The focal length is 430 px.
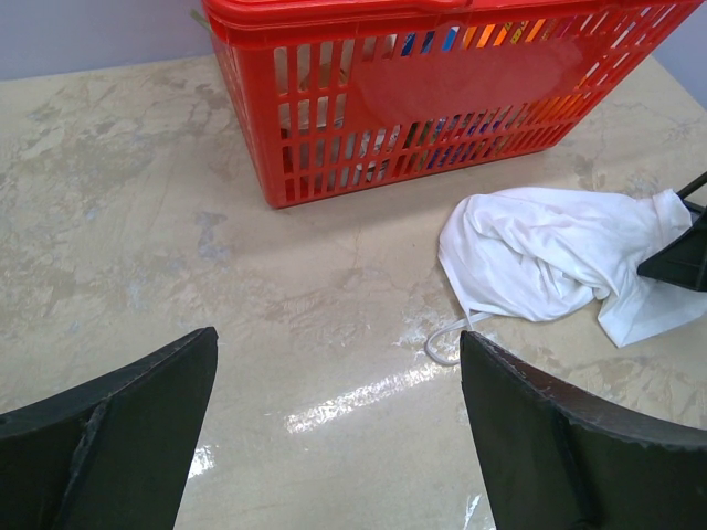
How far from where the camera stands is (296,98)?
1.014ft

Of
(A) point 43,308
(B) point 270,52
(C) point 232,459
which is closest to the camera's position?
(B) point 270,52

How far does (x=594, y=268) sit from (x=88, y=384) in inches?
18.04

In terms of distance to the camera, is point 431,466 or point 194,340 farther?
point 431,466

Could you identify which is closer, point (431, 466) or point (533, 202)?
point (431, 466)

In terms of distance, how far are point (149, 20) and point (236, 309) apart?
0.360 meters

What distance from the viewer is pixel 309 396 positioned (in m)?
0.372

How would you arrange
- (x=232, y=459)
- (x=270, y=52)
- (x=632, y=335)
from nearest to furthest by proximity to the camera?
1. (x=270, y=52)
2. (x=232, y=459)
3. (x=632, y=335)

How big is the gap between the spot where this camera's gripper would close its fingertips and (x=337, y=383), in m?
0.246

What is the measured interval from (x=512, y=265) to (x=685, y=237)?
0.168 metres

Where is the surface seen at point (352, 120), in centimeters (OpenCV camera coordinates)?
(-0.6, -12.2, 35.7)

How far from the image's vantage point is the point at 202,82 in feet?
1.718

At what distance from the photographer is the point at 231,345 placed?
0.382 meters

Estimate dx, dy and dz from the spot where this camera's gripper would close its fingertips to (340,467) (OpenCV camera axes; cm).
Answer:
(-0.8, 13.8, 20.2)

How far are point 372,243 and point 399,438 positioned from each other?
0.636ft

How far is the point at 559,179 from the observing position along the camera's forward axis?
54.0 cm

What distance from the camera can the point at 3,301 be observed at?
0.368m

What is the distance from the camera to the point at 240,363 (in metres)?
0.376

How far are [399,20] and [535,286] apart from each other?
0.302 meters

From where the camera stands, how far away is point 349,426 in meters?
0.366

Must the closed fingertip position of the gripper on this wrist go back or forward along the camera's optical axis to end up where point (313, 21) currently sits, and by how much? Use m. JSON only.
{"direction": "forward", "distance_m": 0.093}

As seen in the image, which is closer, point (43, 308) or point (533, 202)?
point (43, 308)

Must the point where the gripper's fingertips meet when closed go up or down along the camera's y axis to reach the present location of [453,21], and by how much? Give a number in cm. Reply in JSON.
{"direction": "up", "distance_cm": 18.5}

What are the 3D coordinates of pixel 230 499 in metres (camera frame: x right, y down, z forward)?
(-0.100, 0.178, 0.328)

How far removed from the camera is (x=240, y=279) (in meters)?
0.412

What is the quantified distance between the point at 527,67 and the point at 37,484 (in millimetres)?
417

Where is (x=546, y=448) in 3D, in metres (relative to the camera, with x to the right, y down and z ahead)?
(0.035, 0.034, 0.080)
